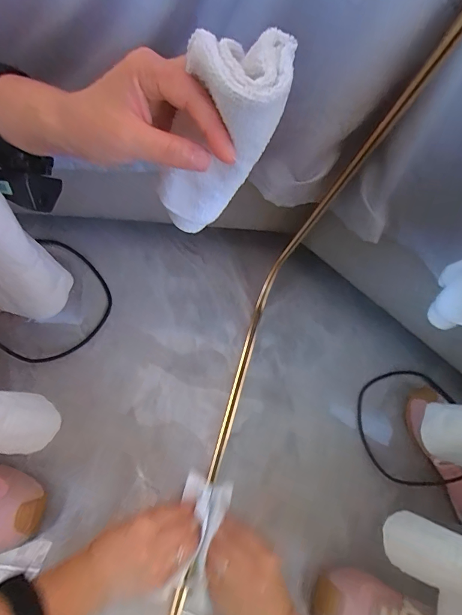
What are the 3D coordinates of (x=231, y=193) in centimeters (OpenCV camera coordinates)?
(0.0, -8.3, 27.3)

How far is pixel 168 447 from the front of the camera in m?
0.474

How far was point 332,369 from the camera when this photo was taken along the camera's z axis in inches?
23.02

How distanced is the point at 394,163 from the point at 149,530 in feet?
1.351

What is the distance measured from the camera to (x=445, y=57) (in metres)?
0.243

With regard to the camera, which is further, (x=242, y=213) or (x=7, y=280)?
(x=242, y=213)

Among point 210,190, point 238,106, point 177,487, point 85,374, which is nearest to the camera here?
point 238,106

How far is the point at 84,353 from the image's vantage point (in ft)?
1.704

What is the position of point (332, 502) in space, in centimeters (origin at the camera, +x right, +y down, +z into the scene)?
(14.1, 27.2, 52.3)

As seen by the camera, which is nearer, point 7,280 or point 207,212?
point 207,212

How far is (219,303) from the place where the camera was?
54.8 centimetres

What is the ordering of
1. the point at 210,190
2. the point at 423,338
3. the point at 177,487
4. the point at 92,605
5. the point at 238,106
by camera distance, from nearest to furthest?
1. the point at 238,106
2. the point at 210,190
3. the point at 92,605
4. the point at 177,487
5. the point at 423,338

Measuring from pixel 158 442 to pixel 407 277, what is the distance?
37.9cm

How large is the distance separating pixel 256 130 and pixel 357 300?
432mm

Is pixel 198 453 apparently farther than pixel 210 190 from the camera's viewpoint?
Yes

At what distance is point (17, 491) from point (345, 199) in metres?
0.472

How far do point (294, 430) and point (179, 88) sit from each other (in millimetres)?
451

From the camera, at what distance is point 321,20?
1.071 ft

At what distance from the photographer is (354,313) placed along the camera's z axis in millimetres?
597

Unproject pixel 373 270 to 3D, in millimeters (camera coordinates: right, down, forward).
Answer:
(191, -50, 503)

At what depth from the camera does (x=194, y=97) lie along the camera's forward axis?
219mm

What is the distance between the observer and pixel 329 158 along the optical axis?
13.99 inches

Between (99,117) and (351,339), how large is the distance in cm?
48.7
